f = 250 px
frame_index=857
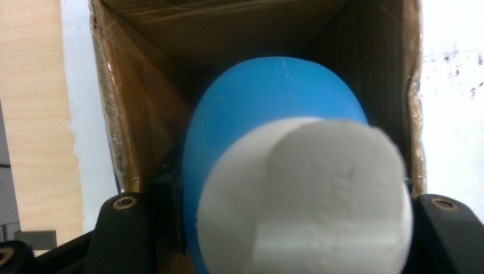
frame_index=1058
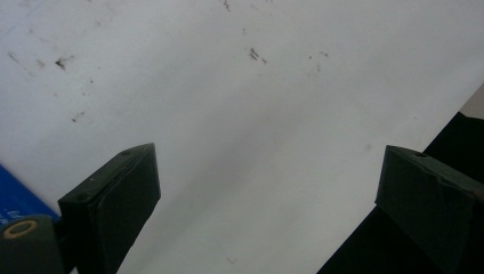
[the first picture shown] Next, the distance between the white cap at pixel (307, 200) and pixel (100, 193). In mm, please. That's roughly 254 millimetres.
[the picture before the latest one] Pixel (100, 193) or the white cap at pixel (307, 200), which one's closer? The nearer one is the white cap at pixel (307, 200).
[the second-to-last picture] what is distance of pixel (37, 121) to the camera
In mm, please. 252 millimetres or so.
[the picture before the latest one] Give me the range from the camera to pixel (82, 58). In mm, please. About 241 millimetres from the camera.
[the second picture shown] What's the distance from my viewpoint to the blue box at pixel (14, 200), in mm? Around 168 millimetres.
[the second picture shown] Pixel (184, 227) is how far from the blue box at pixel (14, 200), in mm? Around 117 millimetres, point to point.
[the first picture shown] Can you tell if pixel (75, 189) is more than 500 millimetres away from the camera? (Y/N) N
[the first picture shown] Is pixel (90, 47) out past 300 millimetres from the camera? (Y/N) N
